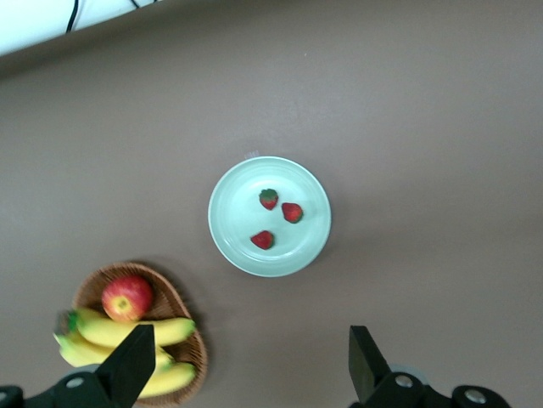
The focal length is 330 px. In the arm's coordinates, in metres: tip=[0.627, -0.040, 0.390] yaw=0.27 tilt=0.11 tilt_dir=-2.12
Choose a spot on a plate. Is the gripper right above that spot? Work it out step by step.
Plate: pixel (236, 214)
Spot straight below the gripper: (287, 208)
Offset right in the picture: about -0.085 m
Offset up in the picture: about -0.013 m
Picture right, in the arm's axes = (cos(yaw), sin(yaw)) = (cos(0.27), sin(0.27)) = (0.964, 0.267)
Picture up, in the arm's axes = (-sin(yaw), cos(yaw)) = (-0.267, 0.964)
Move = offset right * picture right + offset up * picture up = -0.085 * (0.964, 0.267) + (-0.013) * (-0.267, 0.964) = (-0.078, -0.035) m
New position = tip + move = (0.627, -0.040) + (-0.078, -0.035) = (0.549, -0.075) m
Distance to move = sqrt((-0.078)^2 + (-0.035)^2) = 0.085 m
Lined up (within 0.02 m)? 0.085 >= 0.02, so no
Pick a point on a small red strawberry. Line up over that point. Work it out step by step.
Small red strawberry: pixel (293, 212)
Spot straight below the gripper: (287, 208)
Offset right in the picture: about 0.010 m
Offset up in the picture: about -0.007 m
Picture right, in the arm's axes = (cos(yaw), sin(yaw)) = (cos(0.27), sin(0.27)) = (0.964, 0.267)
Picture up, in the arm's axes = (-sin(yaw), cos(yaw)) = (-0.267, 0.964)
Move = offset right * picture right + offset up * picture up = 0.010 * (0.964, 0.267) + (-0.007) * (-0.267, 0.964) = (0.012, -0.004) m
New position = tip + move = (0.627, -0.040) + (0.012, -0.004) = (0.639, -0.044) m
Distance to move = sqrt(0.012^2 + (-0.004)^2) = 0.013 m
Already lined up (within 0.02 m)? 0.013 < 0.02, so yes
